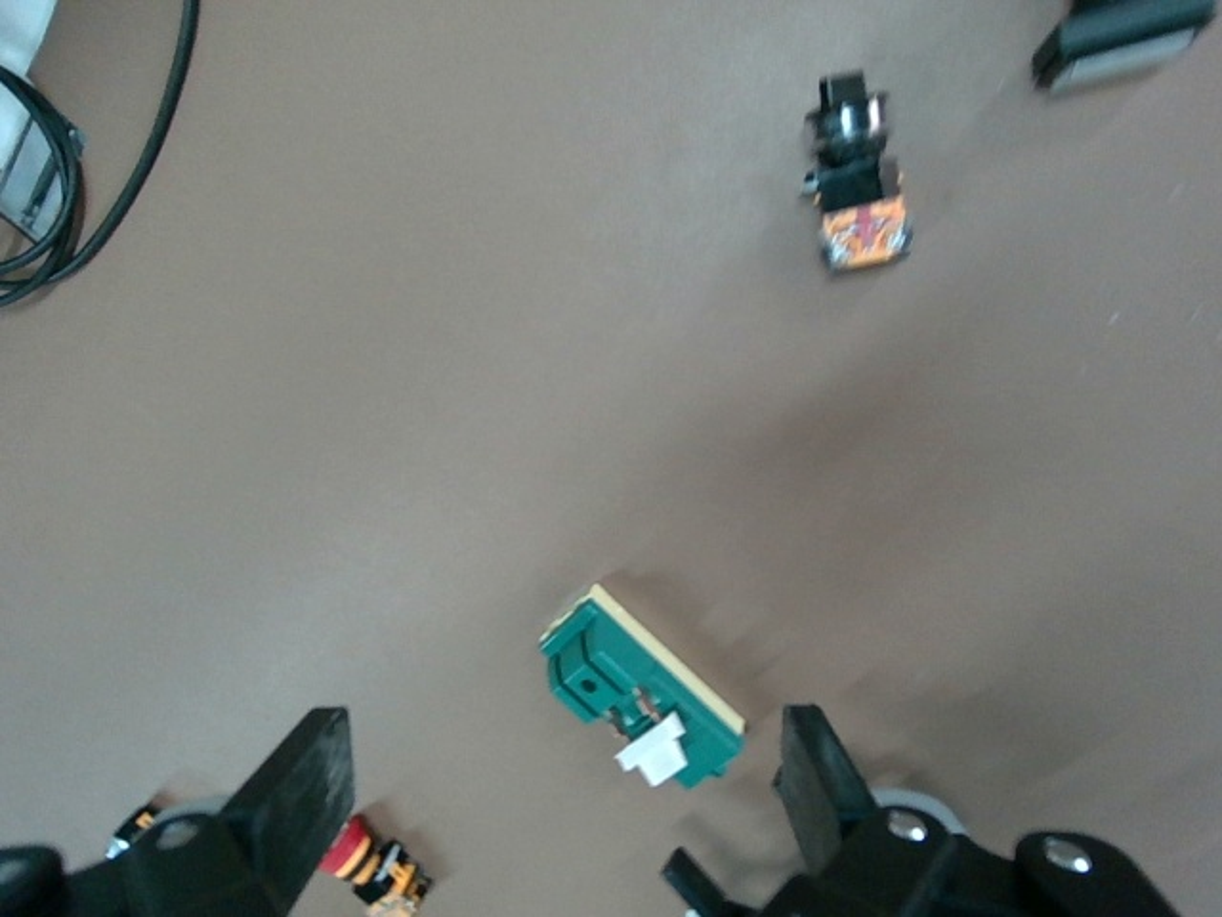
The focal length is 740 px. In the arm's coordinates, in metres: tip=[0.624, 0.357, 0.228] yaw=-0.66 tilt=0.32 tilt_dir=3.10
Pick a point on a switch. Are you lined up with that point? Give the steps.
Switch: pixel (638, 694)
Where the gripper would land: (707, 446)
Gap right in the image ≈ -0.027 m
Gap up in the image ≈ -0.126 m
Image right, in the arm's axes = (cos(yaw), sin(yaw)) = (cos(-0.66), sin(-0.66)) = (0.790, -0.613)
Image up, in the arm's axes = (-sin(yaw), cos(yaw)) = (0.613, 0.790)
Move = gap right × image right + gap up × image up = -0.027 × (0.790, -0.613) + (-0.126) × (0.613, 0.790) = (-0.099, -0.083) m
Target = tip + move = (0.624, 0.357) + (-0.099, -0.083) = (0.525, 0.274) m
Length of the move = √((-0.099)² + (-0.083)²) = 0.129 m
Lined up (within 0.02 m)? 0.129 ≥ 0.02, so no
